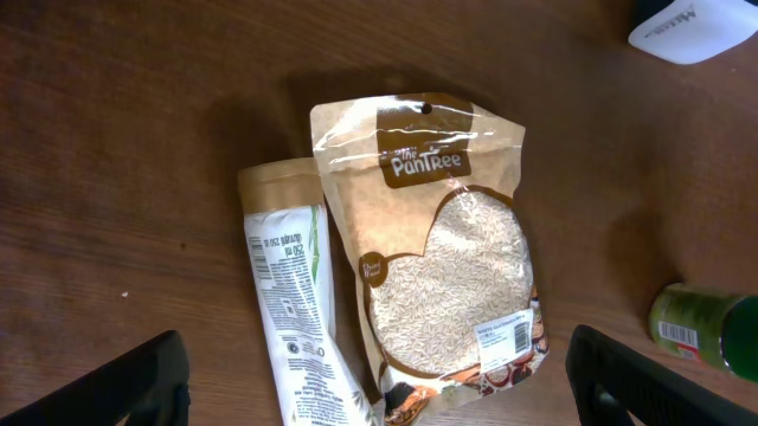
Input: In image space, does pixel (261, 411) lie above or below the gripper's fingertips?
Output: Below
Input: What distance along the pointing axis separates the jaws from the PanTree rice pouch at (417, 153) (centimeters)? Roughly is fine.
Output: 19
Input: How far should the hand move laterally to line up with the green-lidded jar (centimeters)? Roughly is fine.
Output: right by 27
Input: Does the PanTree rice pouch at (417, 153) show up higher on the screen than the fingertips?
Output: Yep
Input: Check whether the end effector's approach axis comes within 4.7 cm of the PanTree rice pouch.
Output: Yep
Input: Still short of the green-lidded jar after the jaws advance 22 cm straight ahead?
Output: Nope
